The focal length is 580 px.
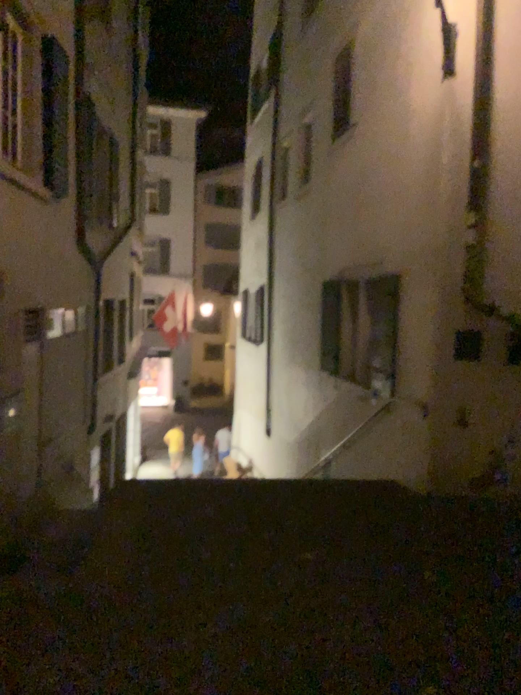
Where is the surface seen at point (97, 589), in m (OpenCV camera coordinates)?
(-0.95, 1.47, 3.43)

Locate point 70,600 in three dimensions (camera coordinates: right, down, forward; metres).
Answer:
(-1.07, 1.47, 3.29)

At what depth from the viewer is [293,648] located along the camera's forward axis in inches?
114

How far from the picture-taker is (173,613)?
3.19 metres

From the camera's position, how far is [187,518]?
4691 mm

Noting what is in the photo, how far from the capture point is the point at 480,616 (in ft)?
10.9

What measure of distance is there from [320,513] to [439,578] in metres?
1.31

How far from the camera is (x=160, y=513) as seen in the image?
15.9 feet

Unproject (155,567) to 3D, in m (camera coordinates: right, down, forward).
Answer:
(-0.67, 1.46, 3.75)

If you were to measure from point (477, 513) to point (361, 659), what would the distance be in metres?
2.44

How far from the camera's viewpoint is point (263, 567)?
379cm

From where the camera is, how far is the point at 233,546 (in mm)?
4129

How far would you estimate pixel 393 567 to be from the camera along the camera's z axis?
3857 mm

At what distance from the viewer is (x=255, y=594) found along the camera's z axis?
3432 mm
